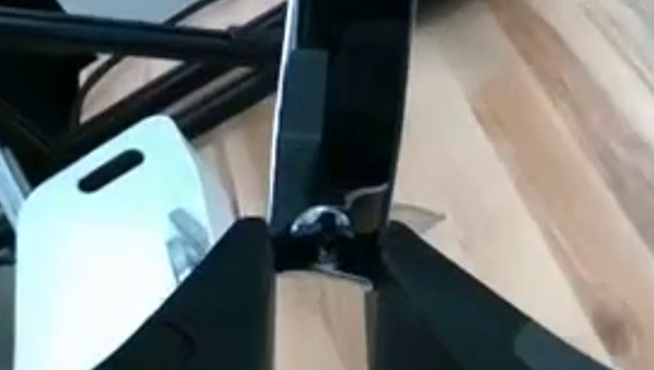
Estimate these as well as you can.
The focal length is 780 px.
Which one is deeper in the image, the spot at pixel <594, 281> or the spot at pixel <599, 49>?
[A] the spot at pixel <599, 49>
[B] the spot at pixel <594, 281>
A

What is the distance between the spot at pixel <599, 49> and the spot at pixel <498, 175>, measured point to point?
[A] 0.104 meters
[B] 0.300 meters
[C] 0.177 meters
[D] 0.510 meters
A

What is the distance between the spot at pixel <160, 129> and the spot at pixel <594, 281>, measured point to point?
[A] 0.296 meters
[B] 0.195 meters
[C] 0.128 meters
[D] 0.450 meters
A

Length of the straight line joining the spot at pixel <520, 3> and the spot at pixel <616, 93>?
[A] 0.198 meters
[B] 0.356 meters
[C] 0.109 meters
[D] 0.061 meters
C

